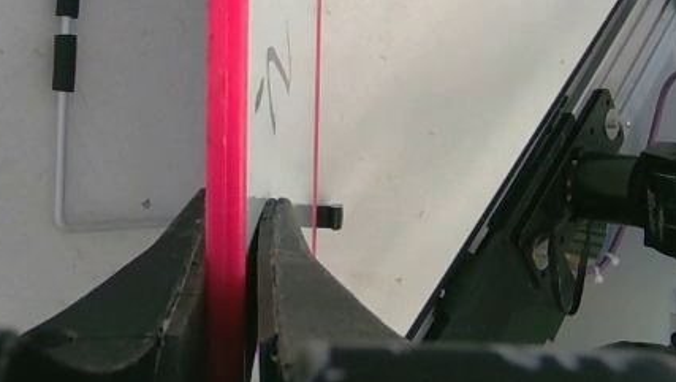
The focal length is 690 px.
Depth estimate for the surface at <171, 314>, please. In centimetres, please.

8.2 cm

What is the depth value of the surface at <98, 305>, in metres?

0.085 m

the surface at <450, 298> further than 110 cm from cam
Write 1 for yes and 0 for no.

0

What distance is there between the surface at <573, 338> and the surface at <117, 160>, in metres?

0.511 m

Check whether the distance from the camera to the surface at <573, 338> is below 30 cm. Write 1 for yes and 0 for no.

0

